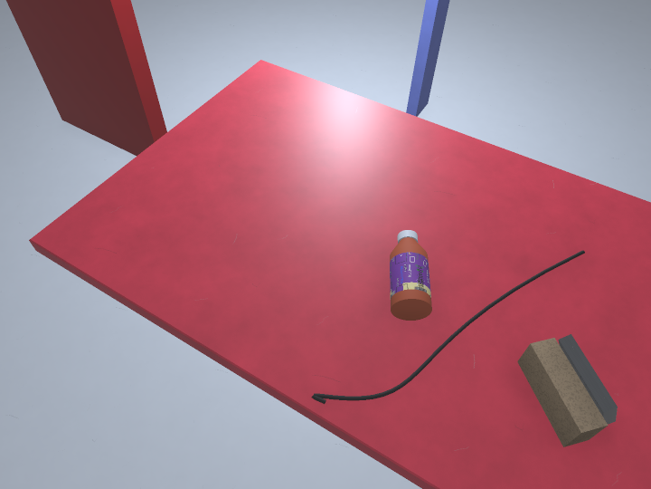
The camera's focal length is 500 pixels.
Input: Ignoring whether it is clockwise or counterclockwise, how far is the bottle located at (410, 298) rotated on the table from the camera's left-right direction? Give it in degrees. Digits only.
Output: 86
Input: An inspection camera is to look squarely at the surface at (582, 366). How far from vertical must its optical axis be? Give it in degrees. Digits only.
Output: 28
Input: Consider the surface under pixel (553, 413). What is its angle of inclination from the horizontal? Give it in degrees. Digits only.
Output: 90
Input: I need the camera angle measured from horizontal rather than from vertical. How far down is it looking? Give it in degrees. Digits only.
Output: 51
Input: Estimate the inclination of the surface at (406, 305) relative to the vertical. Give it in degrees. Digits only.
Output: 0
